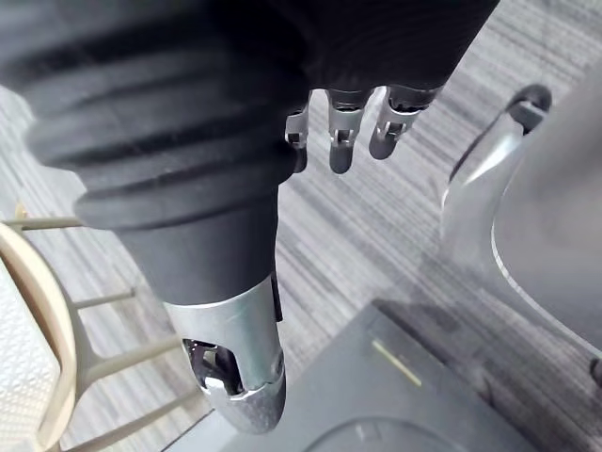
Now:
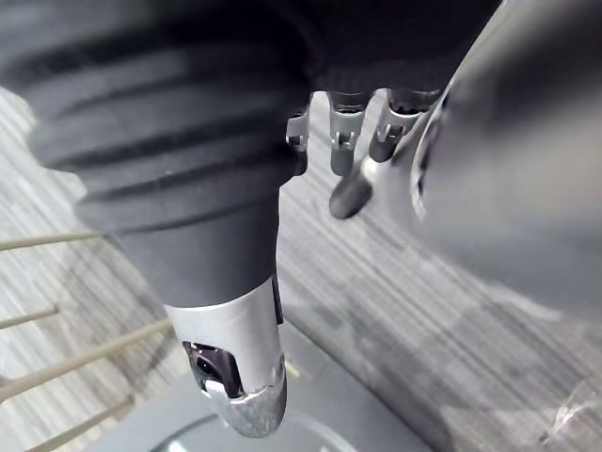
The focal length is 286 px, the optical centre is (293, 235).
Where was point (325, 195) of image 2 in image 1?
[447, 171]
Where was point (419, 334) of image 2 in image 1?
[570, 347]
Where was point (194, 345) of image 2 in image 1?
on the gripper
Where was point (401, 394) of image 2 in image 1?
[536, 417]
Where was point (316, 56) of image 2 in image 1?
on the gripper
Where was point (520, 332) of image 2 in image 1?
out of view
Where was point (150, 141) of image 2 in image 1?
on the gripper
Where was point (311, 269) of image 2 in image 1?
[422, 260]
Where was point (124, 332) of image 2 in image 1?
hidden
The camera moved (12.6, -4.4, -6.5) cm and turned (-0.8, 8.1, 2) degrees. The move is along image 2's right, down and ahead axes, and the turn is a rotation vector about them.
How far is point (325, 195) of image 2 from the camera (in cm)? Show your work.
Same point in image 1: (447, 171)
Lens distortion: small
Without the rotation = (447, 171) rotated by (0.8, -8.1, -2) degrees = (396, 167)
Disparity in x = 396 - 325 = 71 px
Pixels from centre = 396 - 293 = 103 px
Depth = (focal length × move right - pixels from centre × move ahead) / disparity = (286 × 12.6 - 103 × (-6.5)) / 71 = (3603.6 - (-669.5)) / 71 = 4273.1 / 71 = 60.2 cm
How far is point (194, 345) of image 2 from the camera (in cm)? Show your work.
Same point in image 1: it moves with the camera, so can't triangulate
Depth ≈ 6.1 cm
